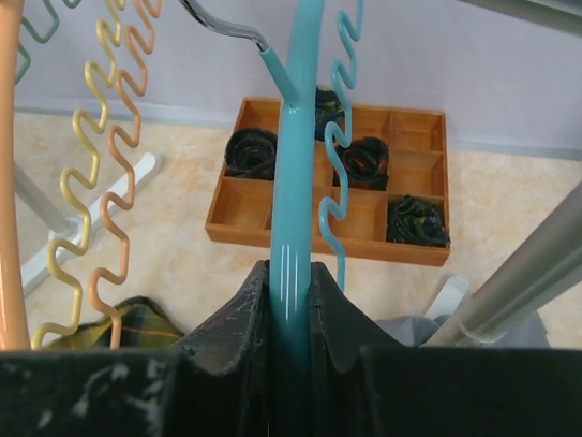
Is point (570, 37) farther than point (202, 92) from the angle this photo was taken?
No

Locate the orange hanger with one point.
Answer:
(2, 270)

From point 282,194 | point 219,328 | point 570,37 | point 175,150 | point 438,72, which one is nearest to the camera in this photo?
point 219,328

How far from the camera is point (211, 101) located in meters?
0.78

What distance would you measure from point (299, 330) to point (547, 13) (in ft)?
0.28

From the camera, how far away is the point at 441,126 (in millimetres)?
692

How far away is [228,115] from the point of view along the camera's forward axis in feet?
2.55

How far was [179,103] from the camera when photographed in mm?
795

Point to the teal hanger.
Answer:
(292, 162)

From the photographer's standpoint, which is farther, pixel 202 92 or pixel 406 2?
pixel 202 92

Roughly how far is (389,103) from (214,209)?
1.131 feet

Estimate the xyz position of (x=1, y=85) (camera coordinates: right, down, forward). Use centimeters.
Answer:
(-12.2, -5.6, 17.8)

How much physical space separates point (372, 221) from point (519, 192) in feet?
0.81

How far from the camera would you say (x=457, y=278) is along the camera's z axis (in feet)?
1.91

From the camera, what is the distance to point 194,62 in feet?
2.32

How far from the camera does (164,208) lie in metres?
0.69

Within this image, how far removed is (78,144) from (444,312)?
0.69 meters

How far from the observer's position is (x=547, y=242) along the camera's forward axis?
123mm

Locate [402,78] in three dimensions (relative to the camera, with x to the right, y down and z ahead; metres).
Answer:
(0.179, -0.224, 0.661)
